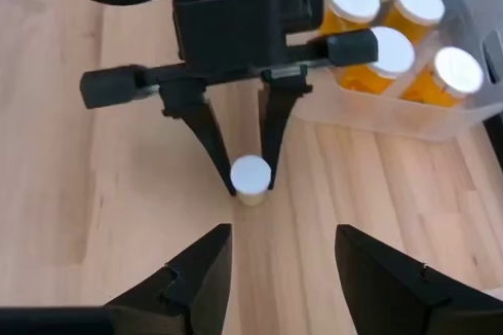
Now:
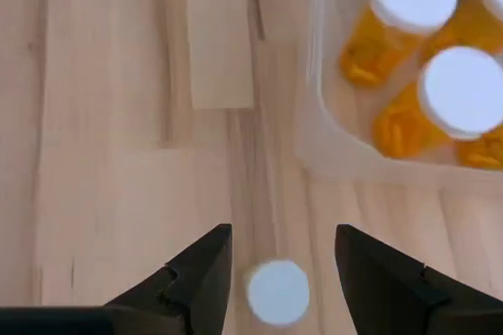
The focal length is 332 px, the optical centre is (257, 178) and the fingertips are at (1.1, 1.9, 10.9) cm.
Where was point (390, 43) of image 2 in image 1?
[342, 28]
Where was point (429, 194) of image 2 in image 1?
[368, 135]
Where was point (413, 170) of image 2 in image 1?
[361, 103]
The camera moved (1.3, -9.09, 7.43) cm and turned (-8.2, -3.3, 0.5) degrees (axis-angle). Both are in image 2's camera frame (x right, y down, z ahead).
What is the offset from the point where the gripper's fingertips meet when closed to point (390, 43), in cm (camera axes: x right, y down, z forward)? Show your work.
In image 1: (342, 28)
Lens distortion: small
With the camera's turn undone = (342, 28) rotated by (8.2, 3.3, -0.5) degrees = (369, -38)
Disparity in y = -38 − 43 = -81 px
Pixels from centre = -38 − 178 = -216 px
Depth = (focal length × move down − pixels from centre × move ahead) ÷ disparity = (332 × (-9.09) − (-216) × 7.43) ÷ (-81) = (-3017.88 − (-1604.88)) ÷ (-81) = -1413 ÷ (-81) = 17.4 cm
Right of the camera = (x − centre x) × depth ÷ focal length = (390 − 257) × 17.4 ÷ 332 = 7.0 cm
Down from the camera = (y − centre y) × depth ÷ focal length = (43 − 178) × 17.4 ÷ 332 = -7.1 cm
Offset = (right, down, depth) − fingertips = (7.0, -7.1, 17.4) − (1.1, 1.9, 10.9) = (5.9, -9.0, 6.5) cm
Between the fingers? no
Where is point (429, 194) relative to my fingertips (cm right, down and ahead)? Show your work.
In image 1: (368, 135)
Lens distortion: small
With the camera's turn undone = (368, 135) rotated by (8.2, 3.3, -0.5) degrees = (393, 83)
Disparity in y = 83 − 194 = -111 px
Pixels from centre = 83 − 178 = -95 px
Depth = (focal length × move down − pixels from centre × move ahead) ÷ disparity = (332 × (-9.09) − (-95) × 7.43) ÷ (-111) = (-3017.88 − (-705.85)) ÷ (-111) = -2312.03 ÷ (-111) = 20.8 cm
Right of the camera = (x − centre x) × depth ÷ focal length = (429 − 257) × 20.8 ÷ 332 = 10.8 cm
Down from the camera = (y − centre y) × depth ÷ focal length = (194 − 178) × 20.8 ÷ 332 = 1.0 cm
Offset = (right, down, depth) − fingertips = (10.8, 1.0, 20.8) − (1.1, 1.9, 10.9) = (9.7, -0.9, 9.9) cm
Between the fingers? no
